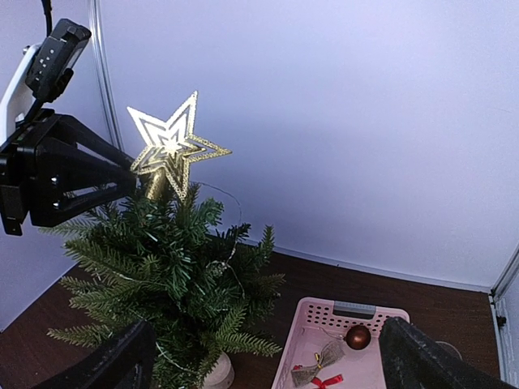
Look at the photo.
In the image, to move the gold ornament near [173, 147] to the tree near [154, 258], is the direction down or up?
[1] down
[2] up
1
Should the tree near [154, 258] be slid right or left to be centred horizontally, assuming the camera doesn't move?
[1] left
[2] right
2
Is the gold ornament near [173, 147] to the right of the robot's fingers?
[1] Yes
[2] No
2
